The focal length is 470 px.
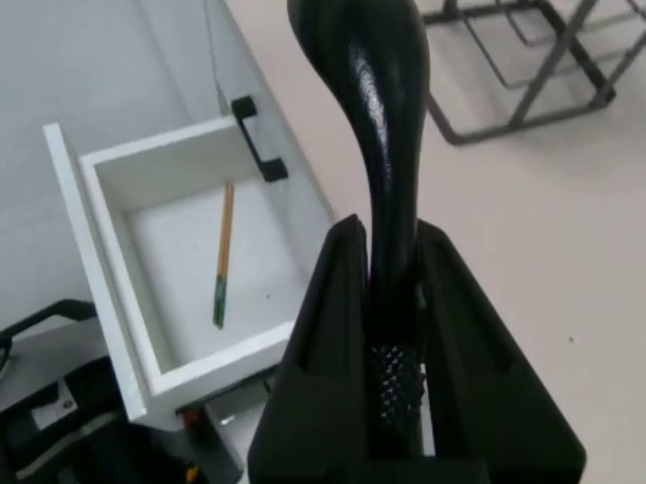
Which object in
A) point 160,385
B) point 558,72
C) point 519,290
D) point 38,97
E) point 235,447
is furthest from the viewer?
point 38,97

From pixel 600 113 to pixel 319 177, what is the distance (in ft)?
0.784

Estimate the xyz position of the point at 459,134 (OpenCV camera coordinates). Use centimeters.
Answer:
(9.8, -7.7, 33.3)

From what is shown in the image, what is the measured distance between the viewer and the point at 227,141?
2.304 feet

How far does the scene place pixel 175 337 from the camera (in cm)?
68.8

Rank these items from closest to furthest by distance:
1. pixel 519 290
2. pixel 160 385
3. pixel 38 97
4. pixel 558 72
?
pixel 519 290, pixel 558 72, pixel 160 385, pixel 38 97

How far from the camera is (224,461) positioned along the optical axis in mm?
769

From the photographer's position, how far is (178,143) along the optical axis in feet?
2.179

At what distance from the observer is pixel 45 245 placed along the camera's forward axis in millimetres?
1145

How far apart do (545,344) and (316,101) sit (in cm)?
22.7

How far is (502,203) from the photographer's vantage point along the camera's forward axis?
0.319m

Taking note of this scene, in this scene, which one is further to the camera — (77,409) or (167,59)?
(167,59)

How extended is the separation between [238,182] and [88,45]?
2.892ft

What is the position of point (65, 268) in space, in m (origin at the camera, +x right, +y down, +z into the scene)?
(-0.592, 0.062, 1.125)

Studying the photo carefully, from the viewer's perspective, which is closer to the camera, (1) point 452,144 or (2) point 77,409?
(1) point 452,144

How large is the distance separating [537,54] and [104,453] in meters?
0.832

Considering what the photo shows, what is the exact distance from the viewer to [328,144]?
329mm

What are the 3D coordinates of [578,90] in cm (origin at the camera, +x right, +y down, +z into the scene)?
(20.5, -12.2, 36.5)

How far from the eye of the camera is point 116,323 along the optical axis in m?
0.497

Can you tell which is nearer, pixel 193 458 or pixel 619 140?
pixel 619 140

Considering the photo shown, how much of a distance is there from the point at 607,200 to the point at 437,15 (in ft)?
0.650

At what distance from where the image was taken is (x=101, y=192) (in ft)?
2.009

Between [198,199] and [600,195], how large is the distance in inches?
23.48
